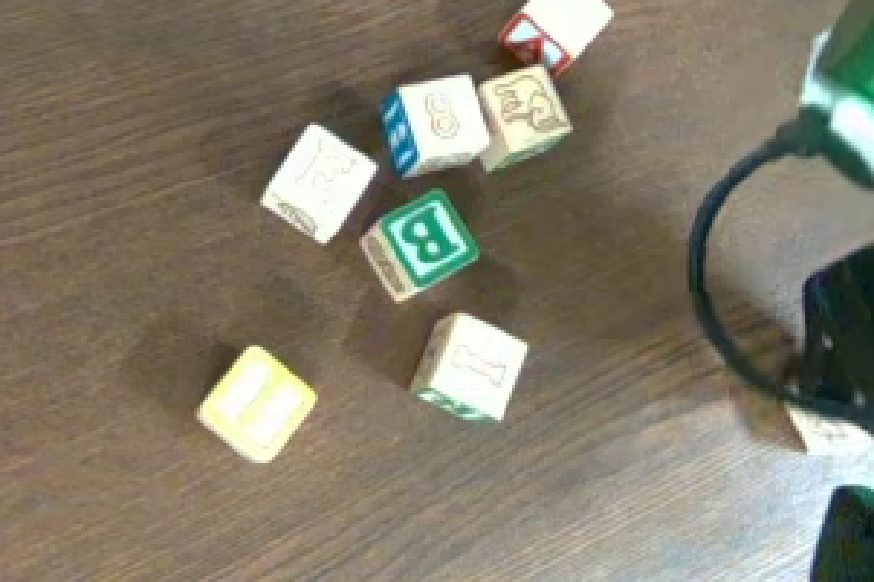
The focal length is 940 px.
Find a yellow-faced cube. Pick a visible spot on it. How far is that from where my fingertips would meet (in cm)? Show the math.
Where the fingertips would meet: pixel (352, 546), depth ≈ 9.5 cm
Yellow-faced cube: pixel (259, 403), depth ≈ 32.1 cm
Ahead = object depth - fingertip depth = 32.1 - 9.5 = 22.6 cm
Right of the fingertips ≈ -3.4 cm
Down from the fingertips ≈ 3.1 cm
Distance = √(ahead² + right² + down²) = √(22.6² + (-3.4)² + 3.1²) = 23.1 cm
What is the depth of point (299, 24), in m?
0.396
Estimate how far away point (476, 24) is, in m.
0.414
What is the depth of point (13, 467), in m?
0.328
